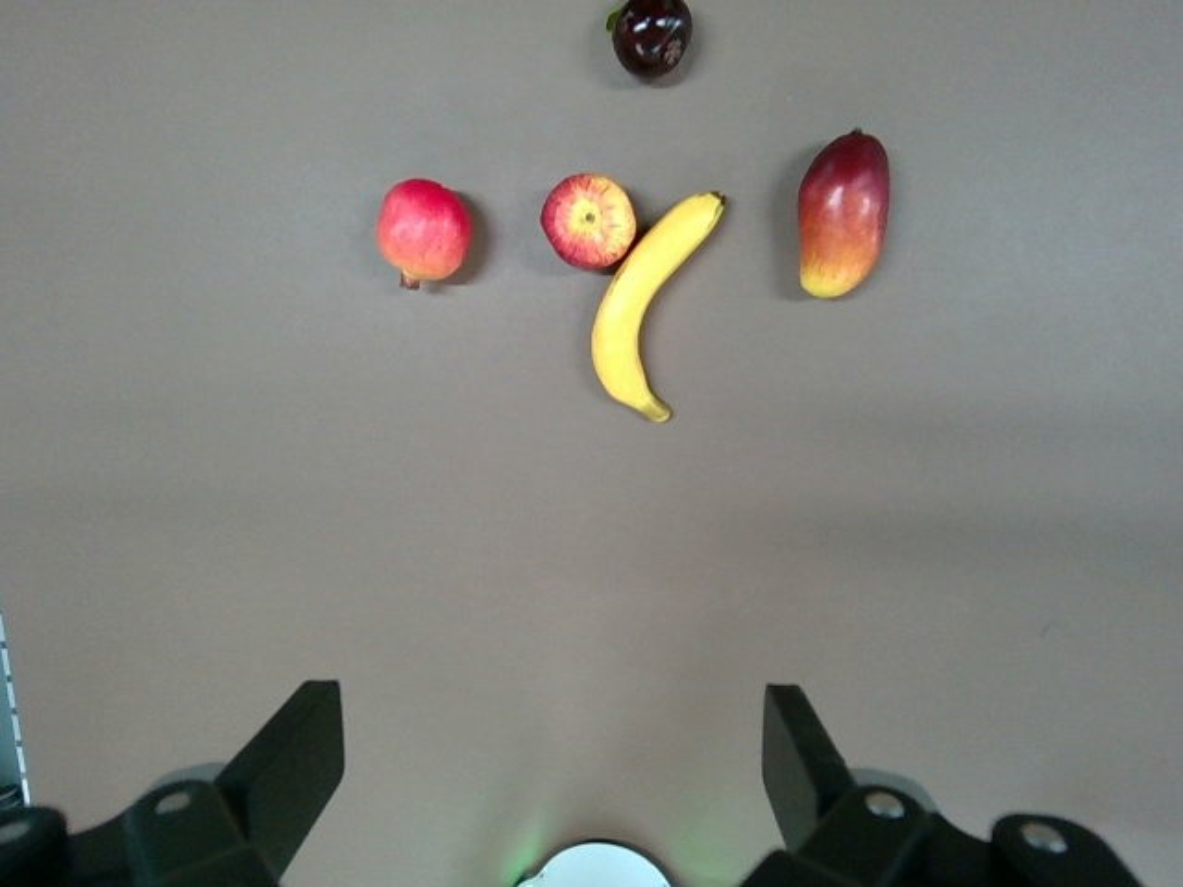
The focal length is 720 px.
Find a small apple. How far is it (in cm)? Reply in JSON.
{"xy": [588, 220], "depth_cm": 54.6}
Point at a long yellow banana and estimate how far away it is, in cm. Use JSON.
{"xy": [658, 254], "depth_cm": 56.8}
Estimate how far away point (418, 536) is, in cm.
68.1
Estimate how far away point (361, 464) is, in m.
0.674
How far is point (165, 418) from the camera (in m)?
0.689
